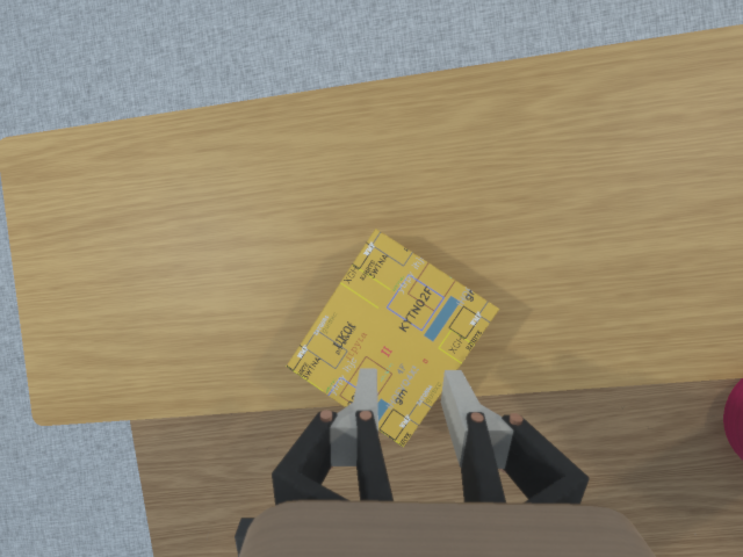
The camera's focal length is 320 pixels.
Question: Tool tip moves 40 millimeters along its heading. Still short of the box at pixel (x=392, y=333) afterwards? Answer yes or no.
Answer: Yes.

Question: Tool tip moves 70 millimeters along its heading. Still short of the point at (x=38, y=371) afterwards? Answer yes or no.
Answer: Yes.

Question: Tool tip moves 38 millimeters along its heading. Still short of the point at (x=731, y=399) afterwards? Answer yes or no.
Answer: Yes.

Question: Tool tip moves 280 millimeters along its heading. Still short of the point at (x=173, y=354) afterwards? Answer yes or no.
Answer: No.

